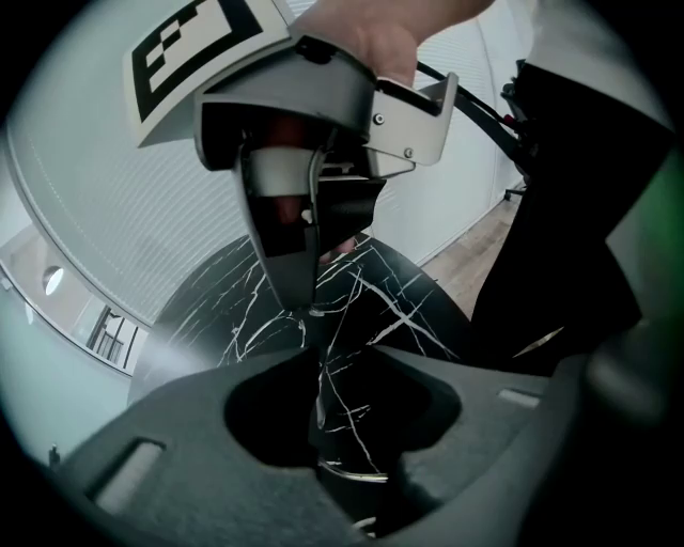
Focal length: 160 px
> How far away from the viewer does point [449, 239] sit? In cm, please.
109.4 centimetres
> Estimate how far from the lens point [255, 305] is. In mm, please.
211 millimetres
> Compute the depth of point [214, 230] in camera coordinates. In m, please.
0.447 metres
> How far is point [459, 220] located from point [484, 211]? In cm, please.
51.5 centimetres
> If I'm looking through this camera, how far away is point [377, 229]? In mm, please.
729 millimetres
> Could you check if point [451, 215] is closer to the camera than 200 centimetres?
yes
